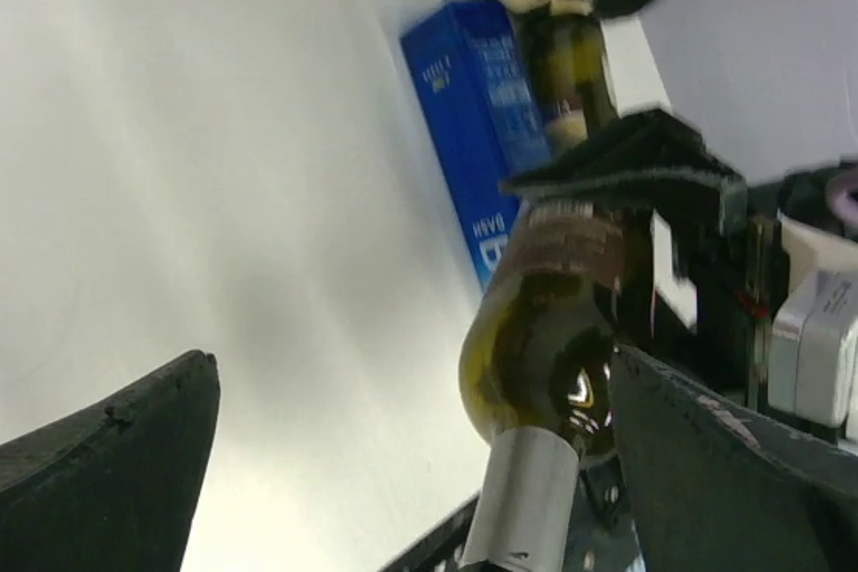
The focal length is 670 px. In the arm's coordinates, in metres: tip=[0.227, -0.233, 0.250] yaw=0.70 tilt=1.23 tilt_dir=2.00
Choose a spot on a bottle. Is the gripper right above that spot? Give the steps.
Bottle: pixel (567, 298)
Where the gripper would land: (132, 413)
Offset right in the picture ≈ 0.101 m
Offset up in the picture ≈ 0.035 m
Picture right, in the arm's axes = (cos(yaw), sin(yaw)) = (cos(0.70), sin(0.70)) = (0.765, 0.644)
Picture up, in the arm's axes = (-sin(yaw), cos(yaw)) = (-0.644, 0.765)
Move = offset right × picture right + offset up × picture up = 0.101 × (0.765, 0.644) + 0.035 × (-0.644, 0.765) = (0.055, 0.092) m
New position = tip + move = (0.227, -0.233) + (0.055, 0.092) = (0.282, -0.141) m
Distance to move = √(0.055² + 0.092²) = 0.107 m
Lined up (within 0.02 m)? 0.107 ≥ 0.02, so no
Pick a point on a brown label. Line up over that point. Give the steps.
Brown label: pixel (567, 236)
Where the gripper would land: (132, 413)
Offset right in the picture ≈ 0.122 m
Offset up in the picture ≈ 0.067 m
Picture right, in the arm's axes = (cos(yaw), sin(yaw)) = (cos(0.70), sin(0.70)) = (0.765, 0.644)
Picture up, in the arm's axes = (-sin(yaw), cos(yaw)) = (-0.644, 0.765)
Move = offset right × picture right + offset up × picture up = 0.122 × (0.765, 0.644) + 0.067 × (-0.644, 0.765) = (0.050, 0.130) m
New position = tip + move = (0.227, -0.233) + (0.050, 0.130) = (0.277, -0.103) m
Distance to move = √(0.050² + 0.130²) = 0.139 m
Lined up to begin with (within 0.02 m)? 0.139 ≥ 0.02, so no
